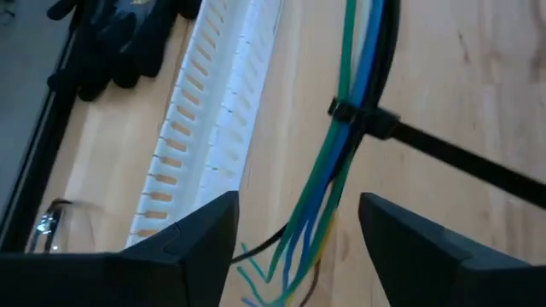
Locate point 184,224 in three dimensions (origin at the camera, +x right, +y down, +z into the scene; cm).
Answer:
(-2.4, 1.9, 7.4)

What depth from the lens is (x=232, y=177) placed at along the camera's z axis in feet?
0.713

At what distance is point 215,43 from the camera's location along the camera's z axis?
0.238 meters

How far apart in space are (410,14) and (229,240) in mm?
224

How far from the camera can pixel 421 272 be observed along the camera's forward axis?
68 mm

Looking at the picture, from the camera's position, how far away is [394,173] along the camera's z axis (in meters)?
0.188

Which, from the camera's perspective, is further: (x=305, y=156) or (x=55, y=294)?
(x=305, y=156)

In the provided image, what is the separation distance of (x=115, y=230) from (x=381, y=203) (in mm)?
253

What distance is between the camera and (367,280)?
0.578 feet

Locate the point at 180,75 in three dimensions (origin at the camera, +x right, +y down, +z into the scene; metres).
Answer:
(-0.074, -0.062, 0.215)

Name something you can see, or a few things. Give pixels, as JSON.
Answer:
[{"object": "slotted rail", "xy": [213, 128]}]

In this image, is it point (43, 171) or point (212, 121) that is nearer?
point (212, 121)

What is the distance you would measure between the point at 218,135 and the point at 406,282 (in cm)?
14.8

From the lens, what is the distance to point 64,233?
10.79 inches

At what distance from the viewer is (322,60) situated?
0.231 meters

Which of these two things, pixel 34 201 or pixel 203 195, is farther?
pixel 34 201

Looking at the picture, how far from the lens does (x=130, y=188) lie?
264mm

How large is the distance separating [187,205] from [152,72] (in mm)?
155
